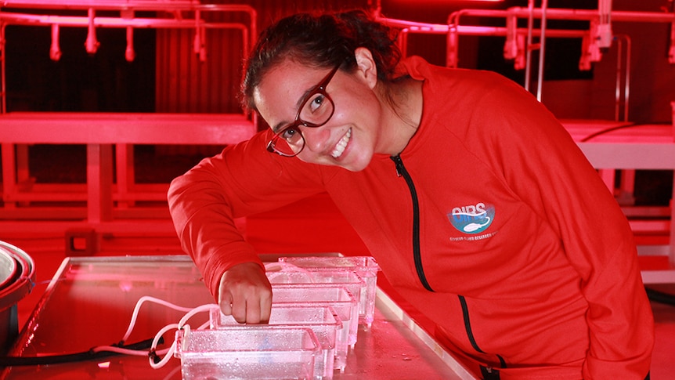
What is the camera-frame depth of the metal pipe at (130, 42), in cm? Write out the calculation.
Edges: (128, 26), (130, 62)
Physical size parallel to the image plane ≈ 18.2 cm
Apparent size = sqrt((130 - 128)^2 + (62 - 26)^2) = 36 px
Focal length ≈ 710 px
Depth = focal length * physical size / apparent size = 710 * 18.2 / 36 = 358.9 cm
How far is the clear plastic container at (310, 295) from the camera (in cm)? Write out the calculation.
Edges: (272, 287), (346, 364)
Physical size parallel to the image plane ≈ 15.7 cm
Apparent size = sqrt((346 - 272)^2 + (364 - 287)^2) = 107 px
Depth = focal length * physical size / apparent size = 710 * 15.7 / 107 = 104.2 cm
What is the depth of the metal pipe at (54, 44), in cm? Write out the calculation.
Edges: (57, 24), (55, 61)
Physical size parallel to the image plane ≈ 18.8 cm
Apparent size = sqrt((57 - 55)^2 + (61 - 24)^2) = 37 px
Depth = focal length * physical size / apparent size = 710 * 18.8 / 37 = 360.8 cm
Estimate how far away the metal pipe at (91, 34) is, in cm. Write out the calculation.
Edges: (92, 8), (92, 54)
Physical size parallel to the image plane ≈ 22.2 cm
Apparent size = 54 - 8 = 46 px
Depth = focal length * physical size / apparent size = 710 * 22.2 / 46 = 342.7 cm
